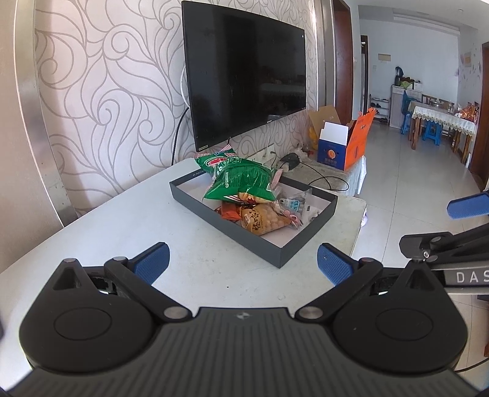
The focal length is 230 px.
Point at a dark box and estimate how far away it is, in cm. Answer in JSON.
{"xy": [244, 232], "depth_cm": 33.4}
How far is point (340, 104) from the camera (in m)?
2.548
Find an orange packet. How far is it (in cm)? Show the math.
Pixel: (229, 210)
Opposite edges: (219, 208), (240, 214)
Size in the image = √((240 - 219)² + (214 - 208)²) = 22 px
Real size ≈ 3.6 cm
Depth = focal length · real size / size in the image = 230 · 3.6 / 22 = 37.6 cm
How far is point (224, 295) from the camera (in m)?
0.276
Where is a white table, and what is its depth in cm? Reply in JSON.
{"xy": [101, 232], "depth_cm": 39.9}
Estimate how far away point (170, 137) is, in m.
0.758
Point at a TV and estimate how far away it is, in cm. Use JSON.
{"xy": [244, 74], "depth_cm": 84.4}
